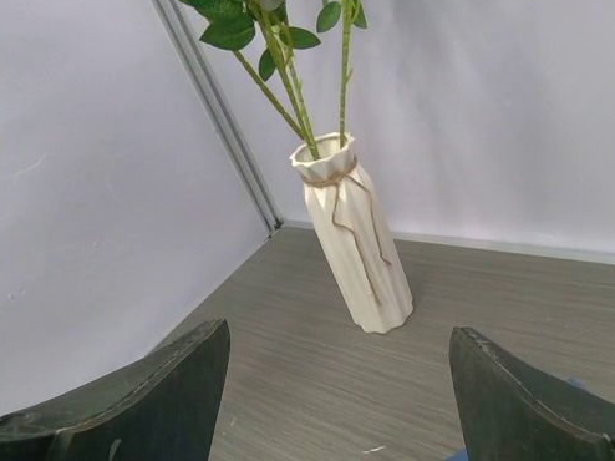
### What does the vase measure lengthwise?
Around 24.4 centimeters long.

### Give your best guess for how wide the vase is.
About 7.4 centimeters, judging by the image.

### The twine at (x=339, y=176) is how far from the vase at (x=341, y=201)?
~2.5 centimeters

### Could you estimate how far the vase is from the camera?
50.1 centimeters.

